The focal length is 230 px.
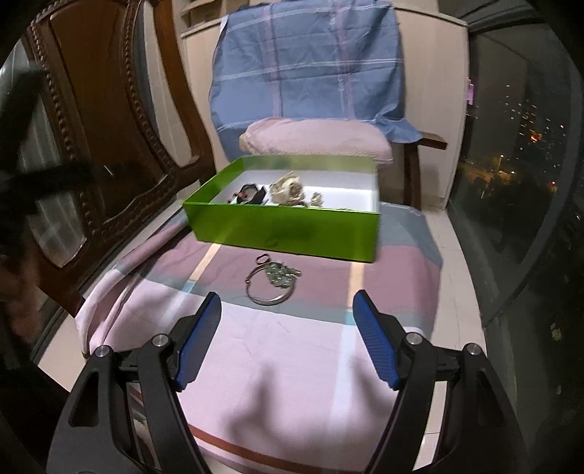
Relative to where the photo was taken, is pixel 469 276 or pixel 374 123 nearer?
pixel 469 276

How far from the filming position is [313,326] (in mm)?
213

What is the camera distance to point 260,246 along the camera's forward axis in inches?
12.12

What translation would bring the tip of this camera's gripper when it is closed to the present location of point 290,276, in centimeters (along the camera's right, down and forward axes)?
(0.0, 1.1, 13.8)

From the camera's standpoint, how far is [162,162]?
1.060ft

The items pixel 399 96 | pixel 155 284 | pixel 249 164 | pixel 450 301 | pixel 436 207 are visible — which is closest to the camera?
pixel 155 284

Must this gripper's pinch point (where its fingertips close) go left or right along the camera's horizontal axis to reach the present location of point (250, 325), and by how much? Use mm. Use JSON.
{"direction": "left", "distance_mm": 42}

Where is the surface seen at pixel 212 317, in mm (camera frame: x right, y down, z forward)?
(-38, 40, 102)

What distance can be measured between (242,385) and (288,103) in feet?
3.53

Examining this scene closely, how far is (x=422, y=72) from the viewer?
2.257 ft

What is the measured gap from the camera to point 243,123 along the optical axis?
921 mm

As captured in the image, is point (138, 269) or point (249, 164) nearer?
point (138, 269)

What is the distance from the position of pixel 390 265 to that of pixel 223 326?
0.21 m

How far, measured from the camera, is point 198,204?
0.29 metres

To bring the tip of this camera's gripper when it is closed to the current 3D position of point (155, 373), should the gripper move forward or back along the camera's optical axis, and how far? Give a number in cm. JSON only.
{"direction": "back", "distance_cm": 7.5}

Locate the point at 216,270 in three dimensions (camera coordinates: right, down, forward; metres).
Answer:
(-0.097, 0.045, 0.289)

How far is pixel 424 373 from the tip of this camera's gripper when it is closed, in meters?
0.09

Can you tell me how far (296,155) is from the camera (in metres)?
0.42

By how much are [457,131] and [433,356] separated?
1.23 metres

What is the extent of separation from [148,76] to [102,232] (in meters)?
1.24

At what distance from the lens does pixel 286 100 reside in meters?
0.92

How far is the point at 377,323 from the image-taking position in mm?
86

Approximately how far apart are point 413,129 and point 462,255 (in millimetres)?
607

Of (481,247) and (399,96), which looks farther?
(399,96)

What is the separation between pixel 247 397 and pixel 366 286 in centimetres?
17.4

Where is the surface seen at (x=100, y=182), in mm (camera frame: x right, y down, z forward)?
(-264, -76, 225)

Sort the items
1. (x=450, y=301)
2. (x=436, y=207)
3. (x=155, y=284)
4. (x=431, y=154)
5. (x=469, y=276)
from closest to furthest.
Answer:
(x=155, y=284), (x=450, y=301), (x=469, y=276), (x=431, y=154), (x=436, y=207)
